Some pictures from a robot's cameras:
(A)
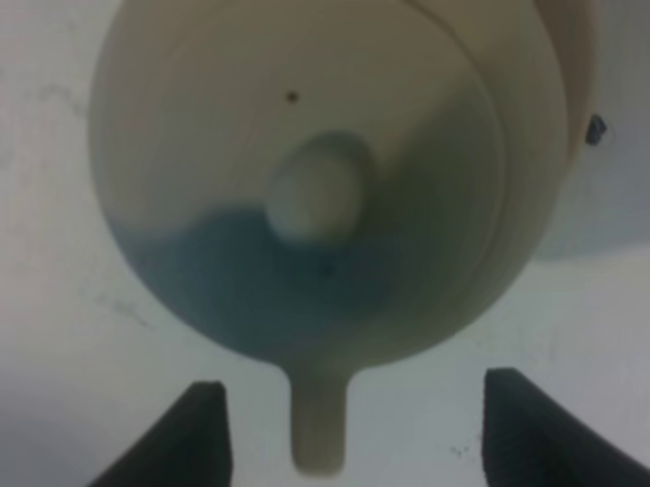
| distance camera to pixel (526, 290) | 7 in |
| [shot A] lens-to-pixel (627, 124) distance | 6 in |
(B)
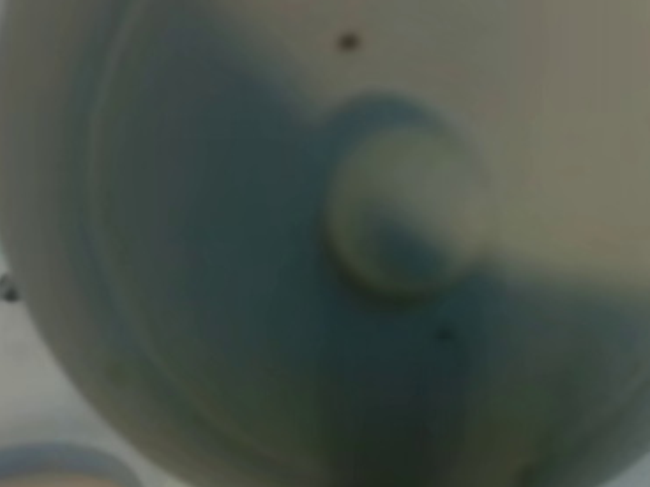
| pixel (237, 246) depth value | 6 in |
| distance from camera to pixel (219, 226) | 6 in |
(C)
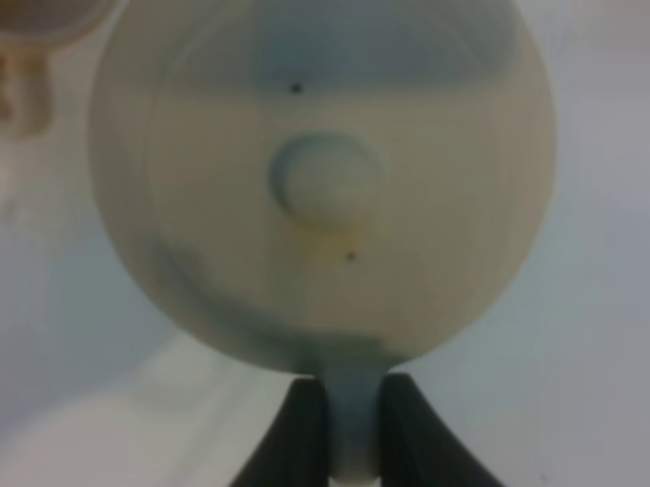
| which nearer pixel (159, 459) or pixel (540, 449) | pixel (159, 459) |
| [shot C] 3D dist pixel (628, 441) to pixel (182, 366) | 9 in |
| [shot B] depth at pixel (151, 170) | 6 in |
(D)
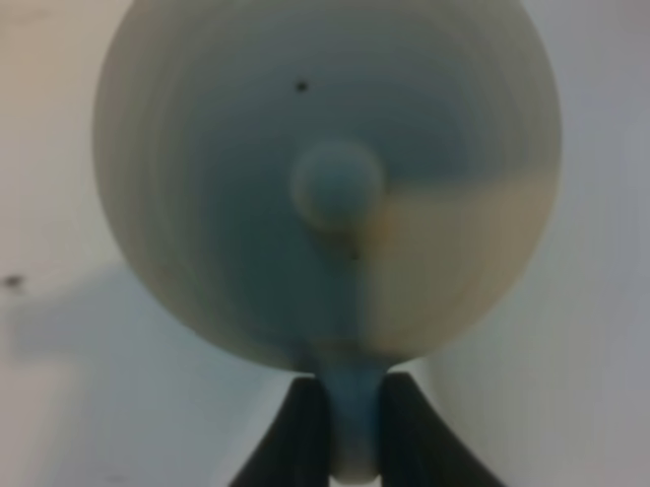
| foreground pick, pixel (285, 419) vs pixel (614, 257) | pixel (285, 419) |
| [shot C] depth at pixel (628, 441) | 12 in |
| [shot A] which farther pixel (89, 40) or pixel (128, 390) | pixel (128, 390) |
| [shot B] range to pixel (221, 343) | 6 in |
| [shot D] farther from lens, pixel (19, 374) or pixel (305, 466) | pixel (19, 374) |
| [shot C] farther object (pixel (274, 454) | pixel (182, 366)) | pixel (182, 366) |
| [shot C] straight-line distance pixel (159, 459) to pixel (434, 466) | 7 in |
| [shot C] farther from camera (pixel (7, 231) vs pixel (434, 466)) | pixel (7, 231) |
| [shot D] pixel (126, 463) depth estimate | 11 in |
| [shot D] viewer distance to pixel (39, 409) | 10 in |
